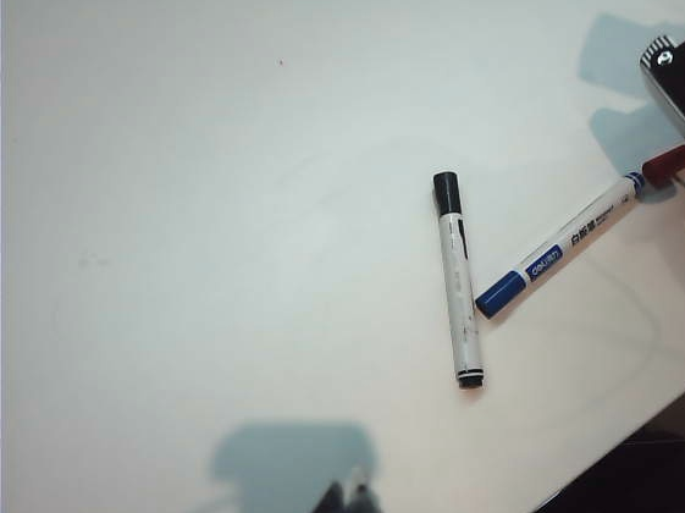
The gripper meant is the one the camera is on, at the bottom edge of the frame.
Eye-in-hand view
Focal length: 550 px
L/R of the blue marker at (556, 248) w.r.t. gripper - Right.
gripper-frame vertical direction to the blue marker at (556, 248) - Down.
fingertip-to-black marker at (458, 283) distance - 26 cm.
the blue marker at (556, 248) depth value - 36 cm.
